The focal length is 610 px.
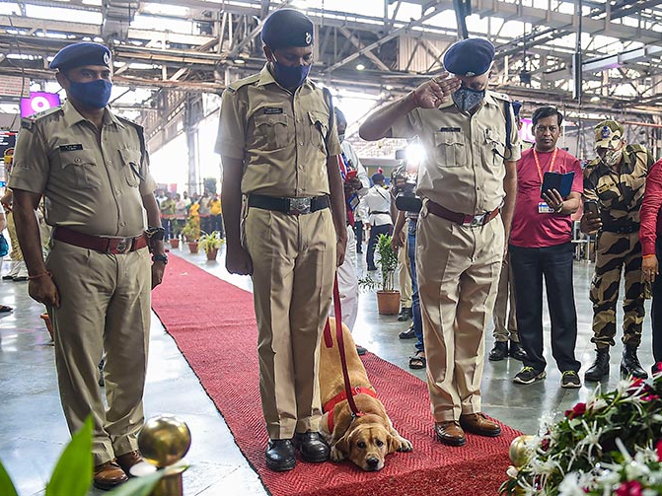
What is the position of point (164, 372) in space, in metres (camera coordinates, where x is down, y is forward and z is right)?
(0.85, 4.17, -1.13)

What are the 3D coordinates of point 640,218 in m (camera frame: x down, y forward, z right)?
(-0.17, 3.58, 1.81)

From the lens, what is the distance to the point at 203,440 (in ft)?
9.60

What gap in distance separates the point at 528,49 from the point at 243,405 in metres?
10.4

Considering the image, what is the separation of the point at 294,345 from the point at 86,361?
33.3 inches

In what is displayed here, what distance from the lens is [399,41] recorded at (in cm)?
1356

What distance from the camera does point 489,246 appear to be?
9.52 feet

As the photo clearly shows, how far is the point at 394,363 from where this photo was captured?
4.37 meters

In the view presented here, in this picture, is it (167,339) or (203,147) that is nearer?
(167,339)

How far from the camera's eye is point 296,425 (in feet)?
8.94

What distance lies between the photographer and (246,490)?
2.39 metres

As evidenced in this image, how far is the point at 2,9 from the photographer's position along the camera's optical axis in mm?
11601

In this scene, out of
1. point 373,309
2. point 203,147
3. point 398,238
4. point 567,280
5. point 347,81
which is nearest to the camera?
point 567,280

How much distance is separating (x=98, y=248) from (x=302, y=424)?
1151 millimetres

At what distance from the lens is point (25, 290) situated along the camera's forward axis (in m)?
8.65

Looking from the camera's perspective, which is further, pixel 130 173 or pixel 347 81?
pixel 347 81

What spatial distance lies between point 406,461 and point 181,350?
2.61 meters

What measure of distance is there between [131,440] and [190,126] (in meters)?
16.2

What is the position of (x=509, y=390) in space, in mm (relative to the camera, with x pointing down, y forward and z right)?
(863, 3695, 1078)

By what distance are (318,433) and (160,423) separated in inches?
68.6

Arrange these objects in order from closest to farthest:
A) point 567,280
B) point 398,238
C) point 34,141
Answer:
point 34,141 → point 567,280 → point 398,238

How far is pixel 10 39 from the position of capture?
10.1 metres

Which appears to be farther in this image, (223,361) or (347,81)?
(347,81)
